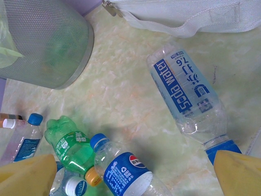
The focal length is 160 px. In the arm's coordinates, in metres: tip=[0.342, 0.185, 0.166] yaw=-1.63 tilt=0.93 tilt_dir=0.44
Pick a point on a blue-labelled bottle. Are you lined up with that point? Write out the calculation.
Blue-labelled bottle: pixel (186, 93)
Going straight down, the gripper lands at: (196, 156)
Gap right in the picture ~ 0.013 m (as if seen from straight overhead; perspective puts the point's pixel left of the landing spot)
Gap up in the picture ~ 0.069 m
Picture right, in the arm's axes = (cos(yaw), sin(yaw)) = (cos(-1.63), sin(-1.63)) = (-0.059, -0.998)
Picture up, in the arm's axes = (-sin(yaw), cos(yaw)) = (0.998, -0.059)
Move = gap right * picture right + gap up * picture up = 0.013 * (-0.059, -0.998) + 0.069 * (0.998, -0.059) = (0.068, -0.017) m
New position = tip + move = (0.342, 0.185) + (0.068, -0.017) = (0.410, 0.168) m
Distance to move = sqrt(0.068**2 + (-0.017)**2) = 0.070 m
Lined up (within 0.02 m)? 0.070 >= 0.02, so no
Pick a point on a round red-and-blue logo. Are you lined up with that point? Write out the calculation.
Round red-and-blue logo: pixel (137, 161)
Going straight down, the gripper lands at: (196, 156)
Gap right in the picture ~ -0.072 m
Gap up in the picture ~ -0.003 m
Picture right, in the arm's axes = (cos(yaw), sin(yaw)) = (cos(-1.63), sin(-1.63)) = (-0.059, -0.998)
Picture up, in the arm's axes = (-sin(yaw), cos(yaw)) = (0.998, -0.059)
Move = gap right * picture right + gap up * picture up = -0.072 * (-0.059, -0.998) + (-0.003) * (0.998, -0.059) = (0.001, 0.072) m
New position = tip + move = (0.342, 0.185) + (0.001, 0.072) = (0.343, 0.257) m
Distance to move = sqrt(0.001**2 + 0.072**2) = 0.072 m
Lined up (within 0.02 m)? 0.072 >= 0.02, so no
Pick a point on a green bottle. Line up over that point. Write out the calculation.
Green bottle: pixel (71, 149)
Going straight down, the gripper lands at: (196, 156)
Gap right in the picture ~ -0.183 m
Gap up in the picture ~ 0.015 m
Picture right, in the arm's axes = (cos(yaw), sin(yaw)) = (cos(-1.63), sin(-1.63)) = (-0.059, -0.998)
Picture up, in the arm's axes = (-sin(yaw), cos(yaw)) = (0.998, -0.059)
Move = gap right * picture right + gap up * picture up = -0.183 * (-0.059, -0.998) + 0.015 * (0.998, -0.059) = (0.026, 0.182) m
New position = tip + move = (0.342, 0.185) + (0.026, 0.182) = (0.368, 0.367) m
Distance to move = sqrt(0.026**2 + 0.182**2) = 0.184 m
Lined up to begin with (within 0.02 m)? 0.184 >= 0.02, so no
